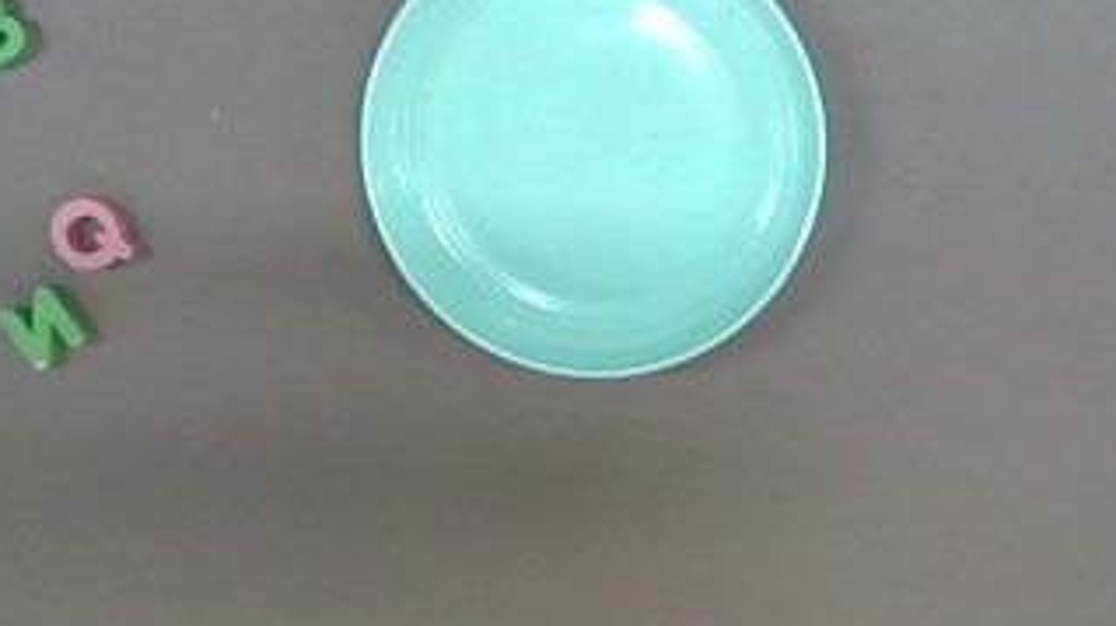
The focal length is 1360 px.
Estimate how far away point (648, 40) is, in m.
0.588
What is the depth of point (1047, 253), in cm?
60.5
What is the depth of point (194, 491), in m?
0.641
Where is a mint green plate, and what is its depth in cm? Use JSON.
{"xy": [592, 110], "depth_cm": 59.5}
